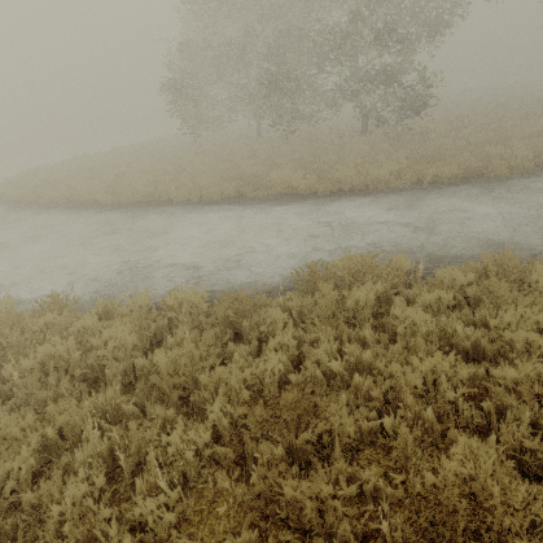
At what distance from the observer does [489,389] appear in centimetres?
462

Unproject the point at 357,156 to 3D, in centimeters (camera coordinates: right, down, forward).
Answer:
(325, -453, 1605)

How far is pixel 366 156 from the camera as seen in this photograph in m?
17.3

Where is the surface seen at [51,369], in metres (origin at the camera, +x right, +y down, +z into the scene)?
(-2.65, 1.16, 4.89)

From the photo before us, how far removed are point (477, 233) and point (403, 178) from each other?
5.01 metres

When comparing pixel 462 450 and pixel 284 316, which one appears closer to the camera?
pixel 462 450

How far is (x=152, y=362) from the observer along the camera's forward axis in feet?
17.5

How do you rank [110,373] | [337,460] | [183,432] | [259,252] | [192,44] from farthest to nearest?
[192,44]
[259,252]
[110,373]
[183,432]
[337,460]

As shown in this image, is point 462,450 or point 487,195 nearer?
point 462,450

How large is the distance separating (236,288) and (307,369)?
10.1ft

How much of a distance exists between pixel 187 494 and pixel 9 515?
5.29 ft

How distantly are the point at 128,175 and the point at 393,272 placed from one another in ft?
45.1

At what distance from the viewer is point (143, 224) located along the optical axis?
12.5m

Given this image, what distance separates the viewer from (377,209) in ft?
37.5

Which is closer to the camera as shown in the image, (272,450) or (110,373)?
(272,450)

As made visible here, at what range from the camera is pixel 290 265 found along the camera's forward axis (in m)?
8.57

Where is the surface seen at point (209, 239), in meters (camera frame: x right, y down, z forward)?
(-1.66, -0.88, 10.72)

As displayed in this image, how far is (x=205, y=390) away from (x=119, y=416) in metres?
1.01

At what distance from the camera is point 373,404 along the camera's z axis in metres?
4.47

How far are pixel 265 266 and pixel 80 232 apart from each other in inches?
279

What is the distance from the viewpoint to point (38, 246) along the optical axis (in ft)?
38.2

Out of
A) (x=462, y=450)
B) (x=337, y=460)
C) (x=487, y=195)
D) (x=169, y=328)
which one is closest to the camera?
(x=462, y=450)

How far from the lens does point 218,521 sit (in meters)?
3.55
